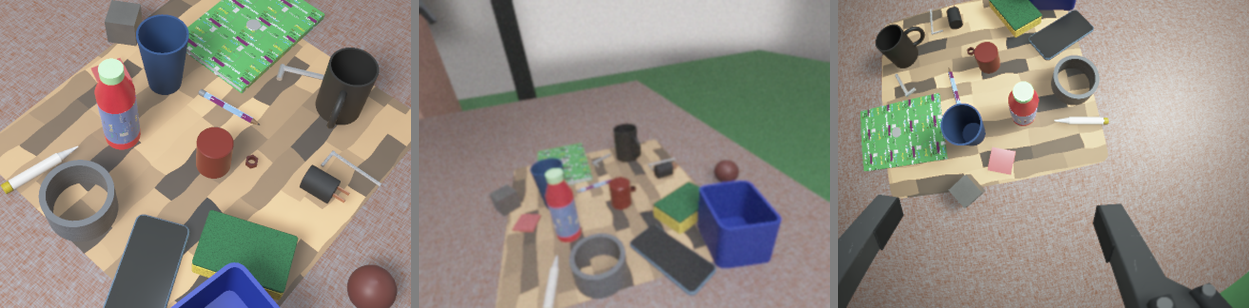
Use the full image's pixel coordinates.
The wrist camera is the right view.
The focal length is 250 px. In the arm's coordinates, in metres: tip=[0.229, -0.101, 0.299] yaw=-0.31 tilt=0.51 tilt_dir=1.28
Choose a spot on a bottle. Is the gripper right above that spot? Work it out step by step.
Bottle: pixel (1023, 104)
Spot straight below the gripper: (1018, 180)
Error right in the image ≈ 0.009 m
Error up in the image ≈ 0.118 m
Image right, in the arm's axes = (cos(yaw), sin(yaw)) = (cos(-0.31), sin(-0.31)) = (0.952, -0.305)
Image up, in the arm's axes = (-sin(yaw), cos(yaw)) = (0.305, 0.952)
Move = error right × image right + error up × image up = 0.009 × (0.952, -0.305) + 0.118 × (0.305, 0.952) = (0.045, 0.110) m
Goal = tip + move = (0.229, -0.101) + (0.045, 0.110) = (0.274, 0.009) m
Distance to move = √(0.045² + 0.110²) = 0.119 m
Lined up (within 0.02 m)? 0.119 ≥ 0.02, so no
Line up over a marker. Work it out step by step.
Marker: pixel (1084, 121)
Spot straight below the gripper: (1018, 180)
Error right in the image ≈ 0.131 m
Error up in the image ≈ 0.118 m
Image right, in the arm's axes = (cos(yaw), sin(yaw)) = (cos(-0.31), sin(-0.31)) = (0.952, -0.305)
Image up, in the arm's axes = (-sin(yaw), cos(yaw)) = (0.305, 0.952)
Move = error right × image right + error up × image up = 0.131 × (0.952, -0.305) + 0.118 × (0.305, 0.952) = (0.161, 0.072) m
Goal = tip + move = (0.229, -0.101) + (0.161, 0.072) = (0.390, -0.029) m
Distance to move = √(0.161² + 0.072²) = 0.176 m
Lined up to begin with (within 0.02 m)? 0.176 ≥ 0.02, so no
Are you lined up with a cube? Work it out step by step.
Cube: pixel (967, 190)
Spot straight below the gripper: (1018, 180)
Error right in the image ≈ -0.092 m
Error up in the image ≈ -0.021 m
Image right, in the arm's axes = (cos(yaw), sin(yaw)) = (cos(-0.31), sin(-0.31)) = (0.952, -0.305)
Image up, in the arm's axes = (-sin(yaw), cos(yaw)) = (0.305, 0.952)
Move = error right × image right + error up × image up = -0.092 × (0.952, -0.305) + (-0.021) × (0.305, 0.952) = (-0.094, 0.008) m
Goal = tip + move = (0.229, -0.101) + (-0.094, 0.008) = (0.135, -0.093) m
Distance to move = √((-0.094)² + 0.008²) = 0.094 m
Lined up (within 0.02 m)? 0.094 ≥ 0.02, so no
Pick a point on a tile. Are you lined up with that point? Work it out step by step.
Tile: pixel (1001, 160)
Spot straight below the gripper: (1018, 180)
Error right in the image ≈ -0.034 m
Error up in the image ≈ 0.037 m
Image right, in the arm's axes = (cos(yaw), sin(yaw)) = (cos(-0.31), sin(-0.31)) = (0.952, -0.305)
Image up, in the arm's axes = (-sin(yaw), cos(yaw)) = (0.305, 0.952)
Move = error right × image right + error up × image up = -0.034 × (0.952, -0.305) + 0.037 × (0.305, 0.952) = (-0.021, 0.046) m
Goal = tip + move = (0.229, -0.101) + (-0.021, 0.046) = (0.208, -0.055) m
Distance to move = √((-0.021)² + 0.046²) = 0.051 m
Lined up (within 0.02 m)? 0.051 ≥ 0.02, so no
